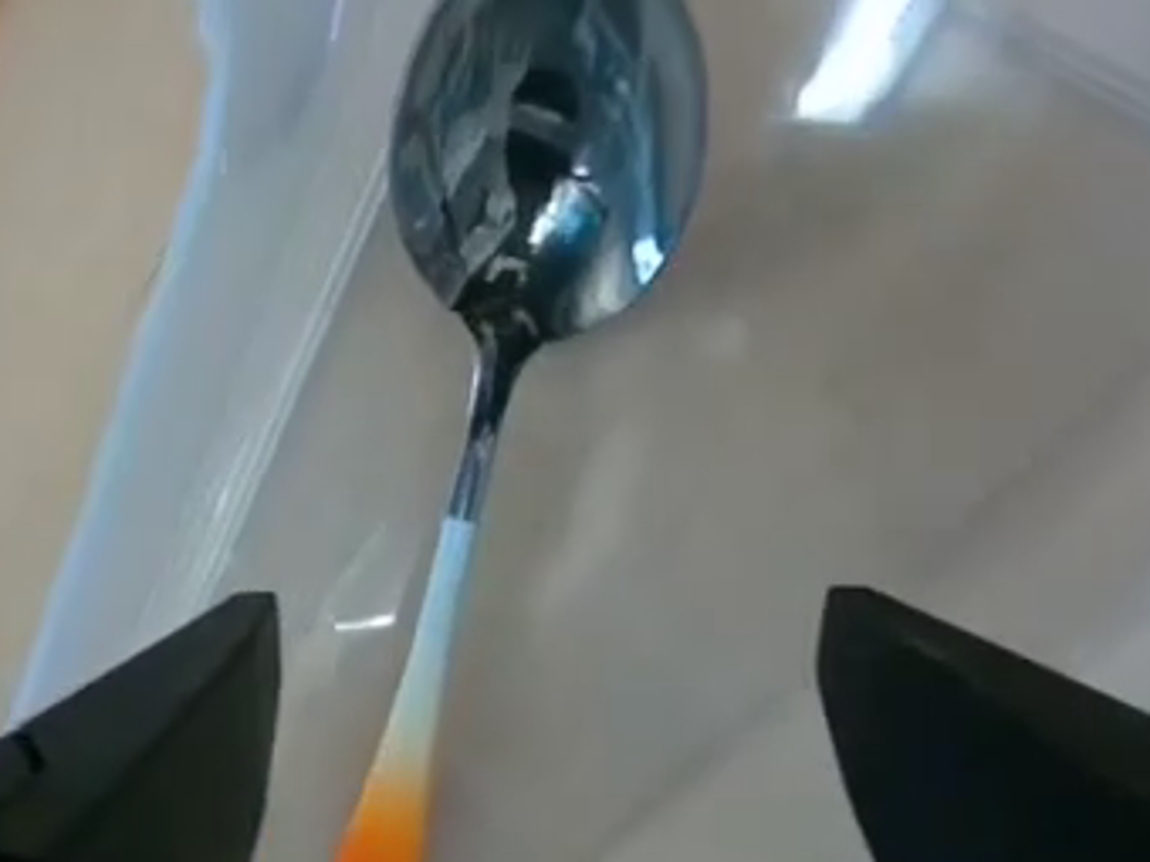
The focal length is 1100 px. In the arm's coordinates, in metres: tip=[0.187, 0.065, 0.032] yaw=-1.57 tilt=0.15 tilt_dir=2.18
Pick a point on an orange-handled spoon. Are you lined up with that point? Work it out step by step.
Orange-handled spoon: at (495, 380)
Going straight down, the gripper lands at: (570, 435)
Error right in the image: about -0.009 m
Error up in the image: about 0.014 m
Image right, in the arm's axes = (cos(yaw), sin(yaw)) = (cos(-1.57), sin(-1.57)) = (0.001, -1.000)
Image up, in the arm's axes = (-sin(yaw), cos(yaw)) = (1.000, 0.001)
Move = error right * image right + error up * image up = -0.009 * (0.001, -1.000) + 0.014 * (1.000, 0.001) = (0.014, 0.009) m
Goal = tip + move = (0.187, 0.065) + (0.014, 0.009) = (0.201, 0.074) m
Distance to move = sqrt(0.014^2 + 0.009^2) = 0.017 m
Lined up (within 0.02 m)? 0.017 < 0.02, so yes
